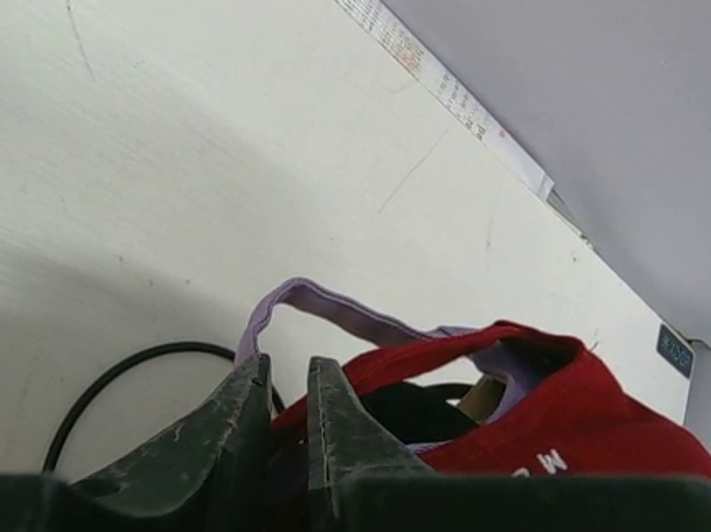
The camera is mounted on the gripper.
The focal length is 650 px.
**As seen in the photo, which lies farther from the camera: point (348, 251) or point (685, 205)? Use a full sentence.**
Of point (348, 251) and point (685, 205), the camera is farther from point (685, 205).

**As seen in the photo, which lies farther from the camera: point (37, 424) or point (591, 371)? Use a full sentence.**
Of point (37, 424) and point (591, 371), the camera is farther from point (37, 424).

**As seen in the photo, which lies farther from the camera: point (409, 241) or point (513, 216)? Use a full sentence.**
Of point (409, 241) and point (513, 216), the camera is farther from point (513, 216).

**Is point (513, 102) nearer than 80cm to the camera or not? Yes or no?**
yes

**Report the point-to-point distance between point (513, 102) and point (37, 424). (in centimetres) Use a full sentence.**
A straight line from point (513, 102) to point (37, 424) would be 39.9cm long.

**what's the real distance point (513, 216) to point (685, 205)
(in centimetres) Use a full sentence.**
distance from point (513, 216) to point (685, 205) is roughly 15.1cm

